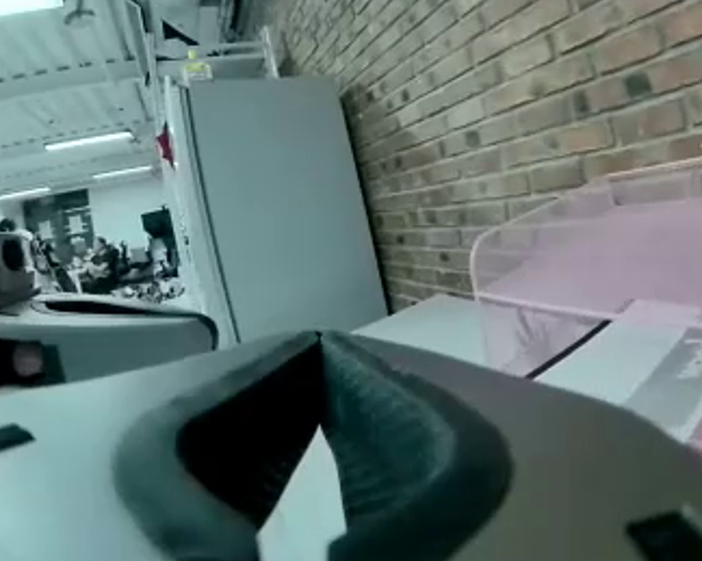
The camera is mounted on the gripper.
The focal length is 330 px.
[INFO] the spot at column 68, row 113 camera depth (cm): 257.8
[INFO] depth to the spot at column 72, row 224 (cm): 357.5
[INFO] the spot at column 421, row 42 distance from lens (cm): 65.3
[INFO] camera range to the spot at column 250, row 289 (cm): 89.0
